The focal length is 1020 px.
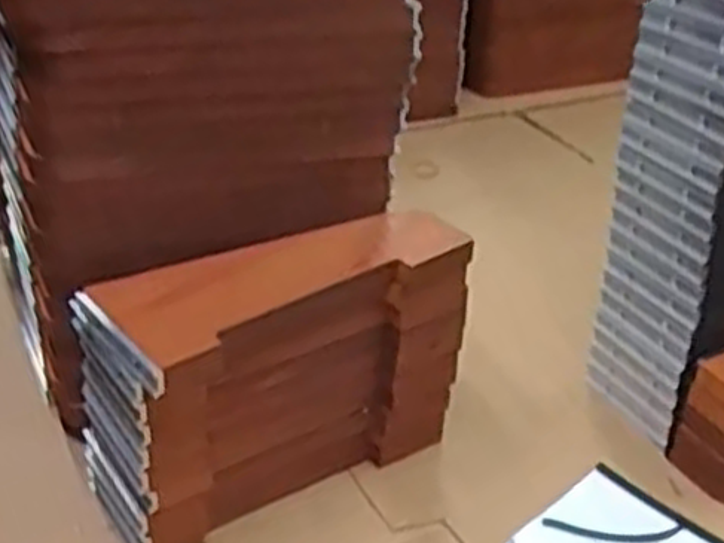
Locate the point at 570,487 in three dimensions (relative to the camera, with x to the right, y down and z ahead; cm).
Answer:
(12.8, 13.2, 62.8)

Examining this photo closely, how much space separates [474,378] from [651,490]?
149mm

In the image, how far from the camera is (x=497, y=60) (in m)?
1.178

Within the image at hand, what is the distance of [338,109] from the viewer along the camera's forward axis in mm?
568

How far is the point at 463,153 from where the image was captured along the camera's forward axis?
41.78 inches

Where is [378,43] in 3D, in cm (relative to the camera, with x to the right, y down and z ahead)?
(0.9, -12.5, 55.2)

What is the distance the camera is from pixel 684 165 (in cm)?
59.3

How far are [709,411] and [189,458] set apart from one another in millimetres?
311

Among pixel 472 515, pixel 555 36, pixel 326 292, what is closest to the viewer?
pixel 326 292

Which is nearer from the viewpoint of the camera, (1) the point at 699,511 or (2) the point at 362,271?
(2) the point at 362,271

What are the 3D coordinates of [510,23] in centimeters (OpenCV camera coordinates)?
(17.2, -28.8, 116.3)

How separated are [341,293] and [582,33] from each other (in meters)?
0.758

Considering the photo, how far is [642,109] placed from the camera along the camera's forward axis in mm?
605

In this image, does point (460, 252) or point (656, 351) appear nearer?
point (460, 252)

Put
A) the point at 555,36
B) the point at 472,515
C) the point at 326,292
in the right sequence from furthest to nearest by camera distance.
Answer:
the point at 555,36
the point at 472,515
the point at 326,292

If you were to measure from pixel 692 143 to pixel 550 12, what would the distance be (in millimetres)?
626

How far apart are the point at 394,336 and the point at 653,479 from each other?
7.66 inches

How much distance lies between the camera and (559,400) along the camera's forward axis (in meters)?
0.710

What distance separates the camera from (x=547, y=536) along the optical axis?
0.593 metres

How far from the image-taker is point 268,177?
1.909 feet

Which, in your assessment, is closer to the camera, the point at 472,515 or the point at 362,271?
the point at 362,271

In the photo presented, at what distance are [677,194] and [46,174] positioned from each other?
36.1 centimetres

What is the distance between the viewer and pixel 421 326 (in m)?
0.588
